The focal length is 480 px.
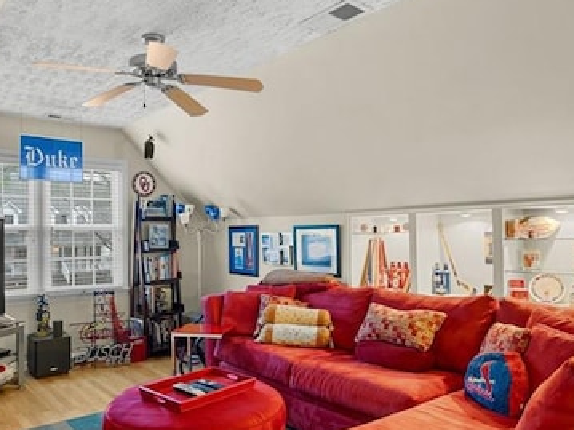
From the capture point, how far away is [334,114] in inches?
153

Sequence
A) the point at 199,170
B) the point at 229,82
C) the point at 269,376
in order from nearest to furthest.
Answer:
the point at 229,82 → the point at 269,376 → the point at 199,170

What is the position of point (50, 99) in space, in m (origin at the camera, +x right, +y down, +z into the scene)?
(-2.27, -1.09, 4.62)

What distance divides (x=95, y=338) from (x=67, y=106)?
8.42ft

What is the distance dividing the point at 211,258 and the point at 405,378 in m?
4.16

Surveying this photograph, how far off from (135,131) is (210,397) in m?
4.04

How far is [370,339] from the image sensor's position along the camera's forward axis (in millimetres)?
3423

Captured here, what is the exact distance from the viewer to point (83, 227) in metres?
5.68

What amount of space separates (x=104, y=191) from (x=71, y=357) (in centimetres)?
203

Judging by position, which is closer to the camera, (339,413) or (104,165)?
(339,413)

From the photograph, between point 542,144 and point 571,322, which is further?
point 542,144

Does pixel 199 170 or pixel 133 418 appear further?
pixel 199 170

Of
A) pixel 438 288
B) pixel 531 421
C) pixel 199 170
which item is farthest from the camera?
pixel 199 170

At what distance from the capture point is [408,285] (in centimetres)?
449

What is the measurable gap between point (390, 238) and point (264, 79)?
6.39 ft

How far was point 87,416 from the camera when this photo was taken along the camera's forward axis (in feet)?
12.0

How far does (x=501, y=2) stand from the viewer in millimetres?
2602

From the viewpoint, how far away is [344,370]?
3.17 m

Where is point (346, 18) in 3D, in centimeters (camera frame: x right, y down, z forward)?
(35, -117, 304)

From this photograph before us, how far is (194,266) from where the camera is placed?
21.6ft

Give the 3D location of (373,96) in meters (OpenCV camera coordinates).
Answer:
(0.60, -0.83, 3.55)

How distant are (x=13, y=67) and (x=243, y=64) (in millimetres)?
1799

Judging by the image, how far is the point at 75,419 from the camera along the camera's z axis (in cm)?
357
